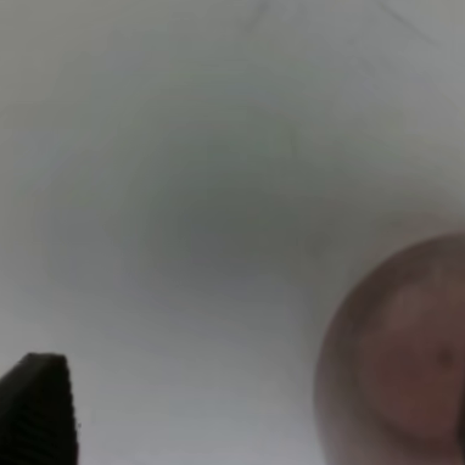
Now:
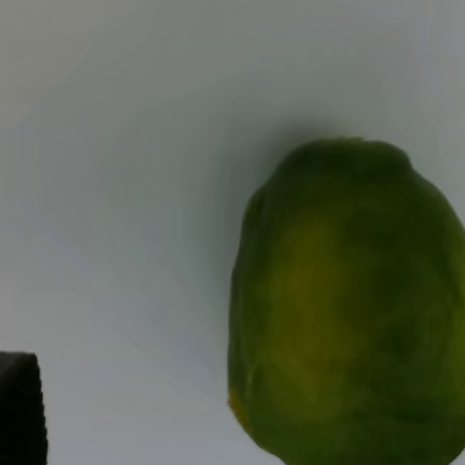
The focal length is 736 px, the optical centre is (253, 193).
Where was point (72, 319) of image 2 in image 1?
out of view
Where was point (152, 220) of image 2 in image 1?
out of view
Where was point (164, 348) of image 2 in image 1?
out of view
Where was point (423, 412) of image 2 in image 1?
out of view
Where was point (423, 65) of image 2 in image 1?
out of view
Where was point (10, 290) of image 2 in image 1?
out of view
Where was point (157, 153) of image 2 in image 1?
out of view
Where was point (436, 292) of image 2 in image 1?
out of view
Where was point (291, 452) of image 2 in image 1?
out of view
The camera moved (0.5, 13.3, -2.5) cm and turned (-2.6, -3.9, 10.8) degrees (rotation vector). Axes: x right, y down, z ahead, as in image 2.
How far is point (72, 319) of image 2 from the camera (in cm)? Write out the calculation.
Match in image 1: out of view, so can't triangulate
Depth ≈ 21.5 cm
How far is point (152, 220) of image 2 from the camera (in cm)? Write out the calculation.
Match in image 1: out of view, so can't triangulate
Depth ≈ 20.8 cm
